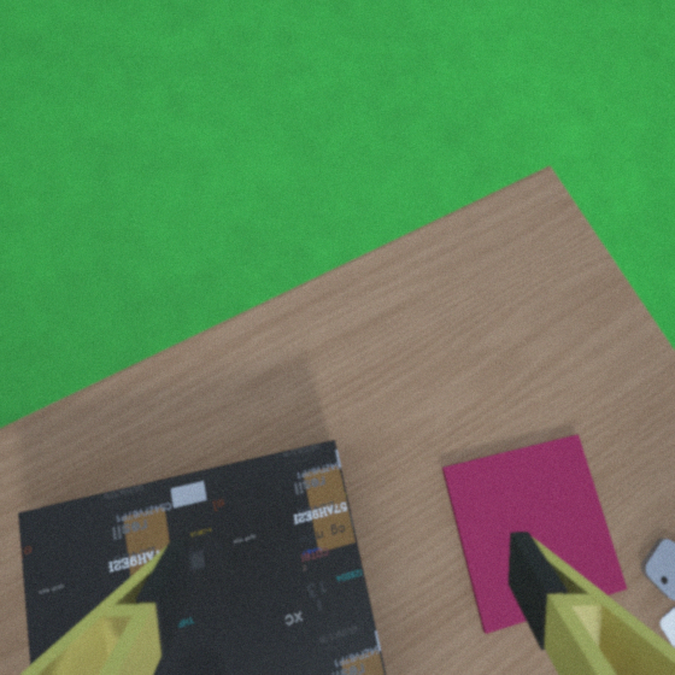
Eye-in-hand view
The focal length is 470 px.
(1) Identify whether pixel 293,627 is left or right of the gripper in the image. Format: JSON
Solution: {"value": "left"}
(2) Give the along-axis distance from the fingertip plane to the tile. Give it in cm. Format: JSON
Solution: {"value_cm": 11.7}
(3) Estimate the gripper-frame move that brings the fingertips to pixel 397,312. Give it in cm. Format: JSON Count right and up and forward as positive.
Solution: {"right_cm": 2.9, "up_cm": 4.4, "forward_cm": 15.2}
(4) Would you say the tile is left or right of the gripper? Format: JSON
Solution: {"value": "right"}
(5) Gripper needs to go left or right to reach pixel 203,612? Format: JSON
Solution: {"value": "left"}
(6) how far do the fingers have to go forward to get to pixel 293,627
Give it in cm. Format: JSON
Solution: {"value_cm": 6.6}
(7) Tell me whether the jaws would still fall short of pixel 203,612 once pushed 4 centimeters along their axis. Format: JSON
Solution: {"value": true}
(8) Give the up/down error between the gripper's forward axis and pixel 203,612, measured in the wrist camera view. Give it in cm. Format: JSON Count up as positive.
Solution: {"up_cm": -7.1}
